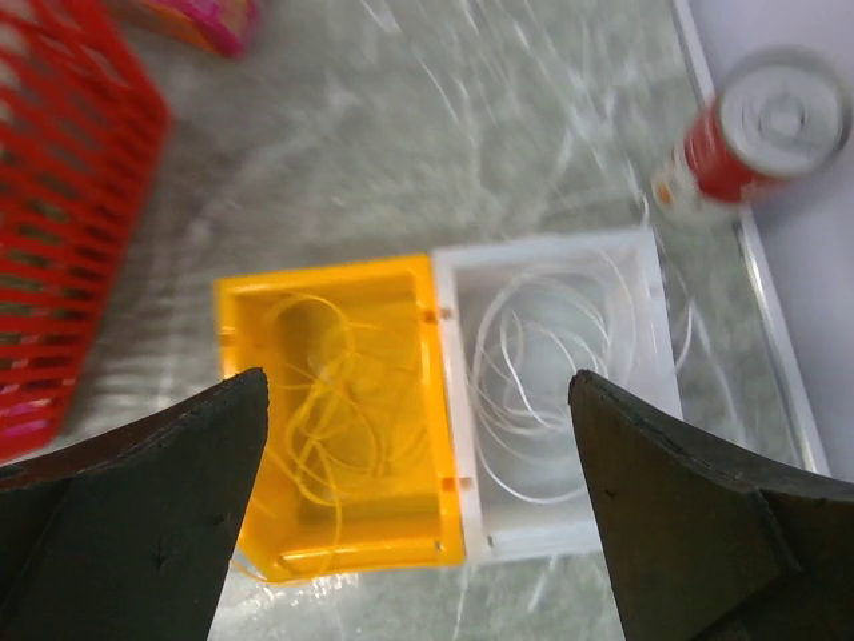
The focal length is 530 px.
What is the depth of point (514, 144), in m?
0.374
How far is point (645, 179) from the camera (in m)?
0.366
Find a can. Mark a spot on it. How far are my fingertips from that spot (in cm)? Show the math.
Where the fingertips would meet: pixel (418, 383), depth ≈ 14.9 cm
Can: pixel (775, 123), depth ≈ 26.8 cm
Forward = object depth - fingertip depth = 26.8 - 14.9 = 11.9 cm
Right of the fingertips ≈ 18.0 cm
Down from the fingertips ≈ -11.9 cm
Total distance = sqrt(forward^2 + right^2 + down^2) = sqrt(11.9^2 + 18.0^2 + (-11.9)^2) = 24.6 cm
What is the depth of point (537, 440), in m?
0.345
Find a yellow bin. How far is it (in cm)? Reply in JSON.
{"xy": [354, 493], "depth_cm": 34.6}
